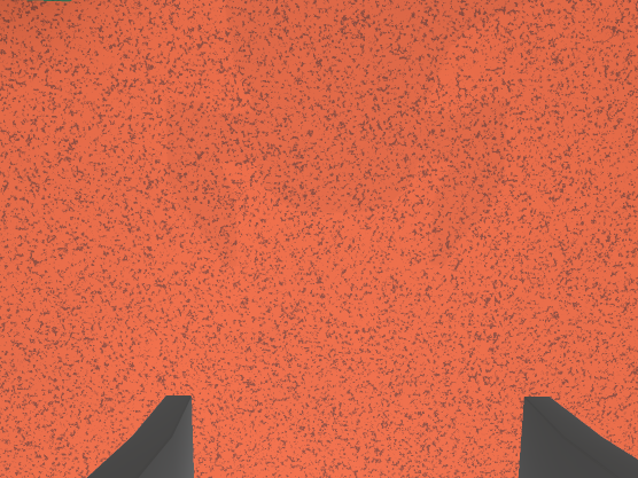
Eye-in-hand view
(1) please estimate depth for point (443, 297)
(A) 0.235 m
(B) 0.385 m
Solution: A
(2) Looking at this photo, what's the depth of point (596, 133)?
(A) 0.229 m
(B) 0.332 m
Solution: A
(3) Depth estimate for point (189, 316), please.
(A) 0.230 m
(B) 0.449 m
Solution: A
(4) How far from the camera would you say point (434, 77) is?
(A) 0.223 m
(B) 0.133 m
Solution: A
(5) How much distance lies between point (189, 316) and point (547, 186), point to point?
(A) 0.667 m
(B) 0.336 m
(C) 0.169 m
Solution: C
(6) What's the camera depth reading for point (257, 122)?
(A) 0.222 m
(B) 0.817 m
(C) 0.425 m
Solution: A
